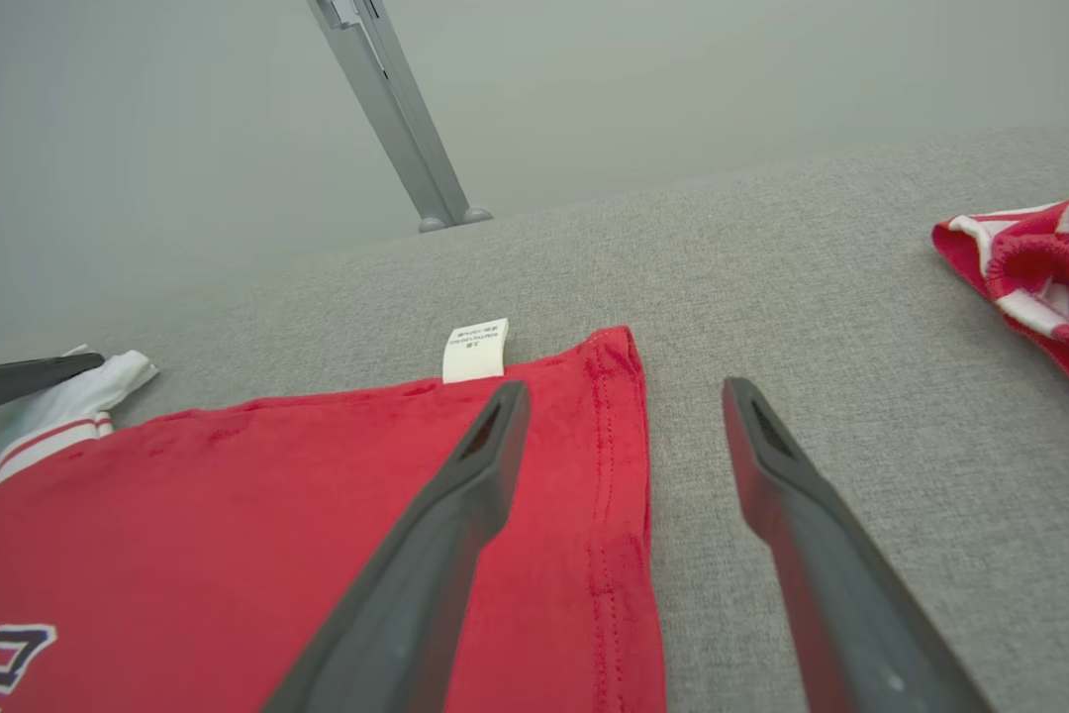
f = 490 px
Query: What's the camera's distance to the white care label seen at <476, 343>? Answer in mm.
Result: Around 213 mm.
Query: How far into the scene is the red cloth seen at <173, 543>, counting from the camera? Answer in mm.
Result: Around 184 mm.
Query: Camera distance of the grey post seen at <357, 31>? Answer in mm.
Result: Around 512 mm.
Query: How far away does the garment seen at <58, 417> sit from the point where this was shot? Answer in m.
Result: Around 0.238 m.
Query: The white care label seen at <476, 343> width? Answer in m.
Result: Around 0.026 m.
